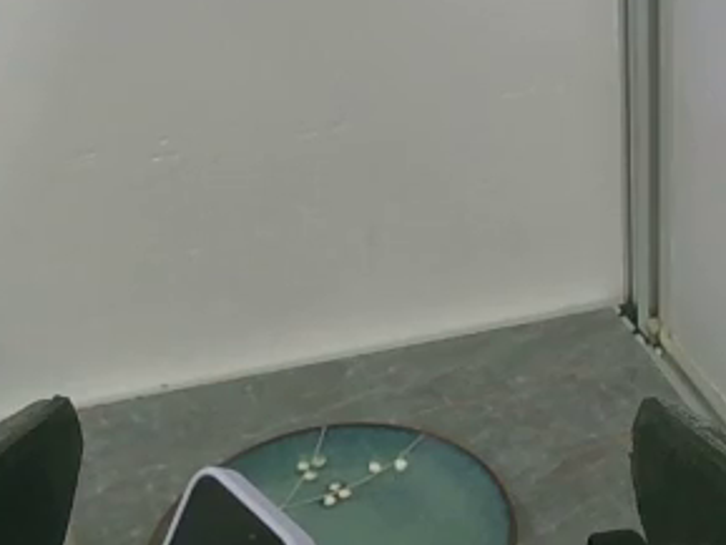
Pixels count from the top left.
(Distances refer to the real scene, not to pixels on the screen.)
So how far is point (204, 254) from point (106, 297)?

3.3 inches

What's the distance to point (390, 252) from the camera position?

30.7 inches

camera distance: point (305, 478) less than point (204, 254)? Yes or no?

yes

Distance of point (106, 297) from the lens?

30.0 inches

